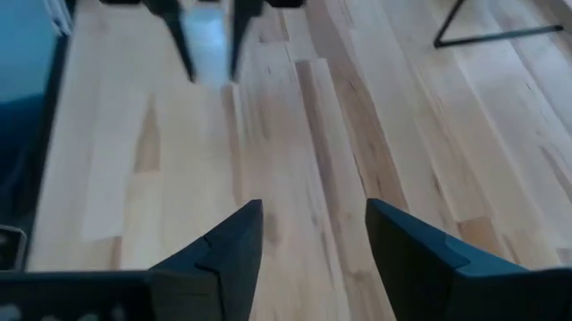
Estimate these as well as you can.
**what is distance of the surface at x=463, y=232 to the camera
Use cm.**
30.4 centimetres

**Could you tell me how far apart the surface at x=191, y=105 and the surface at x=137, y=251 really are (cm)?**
18.2 centimetres

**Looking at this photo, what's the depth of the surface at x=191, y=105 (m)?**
0.369 metres

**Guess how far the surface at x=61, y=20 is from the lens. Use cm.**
41.7 centimetres

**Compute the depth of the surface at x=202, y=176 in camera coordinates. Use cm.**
33.0 centimetres

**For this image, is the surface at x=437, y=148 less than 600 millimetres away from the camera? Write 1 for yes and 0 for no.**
1

